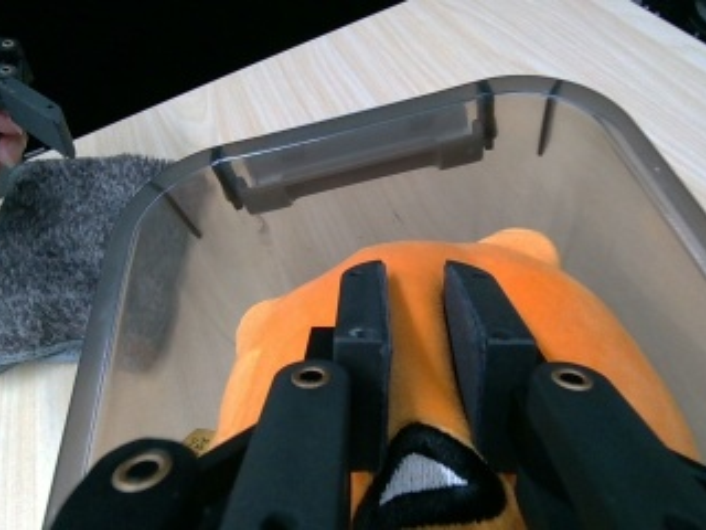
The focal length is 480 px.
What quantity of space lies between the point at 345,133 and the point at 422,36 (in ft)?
0.951

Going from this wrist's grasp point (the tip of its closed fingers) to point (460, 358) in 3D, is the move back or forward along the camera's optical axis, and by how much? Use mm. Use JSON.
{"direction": "back", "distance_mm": 27}

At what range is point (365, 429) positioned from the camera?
7.3 centimetres

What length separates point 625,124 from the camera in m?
0.138

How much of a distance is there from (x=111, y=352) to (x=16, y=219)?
9.57 inches

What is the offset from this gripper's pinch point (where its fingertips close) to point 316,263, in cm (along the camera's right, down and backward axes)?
(-3.4, -0.7, -18.1)

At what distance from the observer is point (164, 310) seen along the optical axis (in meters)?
0.155

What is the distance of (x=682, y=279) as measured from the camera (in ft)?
0.384

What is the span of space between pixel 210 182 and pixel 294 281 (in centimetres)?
12.9

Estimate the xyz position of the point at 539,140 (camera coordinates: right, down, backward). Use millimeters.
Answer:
(64, -43, -164)

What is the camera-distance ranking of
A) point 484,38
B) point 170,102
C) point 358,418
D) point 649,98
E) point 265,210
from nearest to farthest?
point 358,418
point 265,210
point 649,98
point 484,38
point 170,102

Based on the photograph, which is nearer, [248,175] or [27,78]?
[248,175]

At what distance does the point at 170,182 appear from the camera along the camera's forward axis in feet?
0.533

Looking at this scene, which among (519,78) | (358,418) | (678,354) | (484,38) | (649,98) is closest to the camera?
(358,418)

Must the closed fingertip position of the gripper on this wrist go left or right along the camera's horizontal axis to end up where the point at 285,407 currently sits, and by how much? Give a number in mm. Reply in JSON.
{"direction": "left", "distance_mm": 21}

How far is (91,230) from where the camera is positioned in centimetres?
29.9

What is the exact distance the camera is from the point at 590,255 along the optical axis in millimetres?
167

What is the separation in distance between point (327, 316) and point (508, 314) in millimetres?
38

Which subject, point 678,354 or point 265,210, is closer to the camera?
point 678,354

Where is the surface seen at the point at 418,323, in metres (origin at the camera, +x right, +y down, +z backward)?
(0.013, 0.012, -0.096)

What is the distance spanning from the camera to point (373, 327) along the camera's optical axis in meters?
0.075

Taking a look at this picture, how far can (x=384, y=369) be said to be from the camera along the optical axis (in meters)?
0.073

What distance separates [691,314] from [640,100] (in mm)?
260

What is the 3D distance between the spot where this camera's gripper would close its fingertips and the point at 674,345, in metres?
0.070

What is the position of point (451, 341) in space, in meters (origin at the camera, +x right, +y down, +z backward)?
(0.019, 0.015, -0.092)

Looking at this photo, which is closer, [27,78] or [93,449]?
[93,449]

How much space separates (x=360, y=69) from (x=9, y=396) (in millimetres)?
334
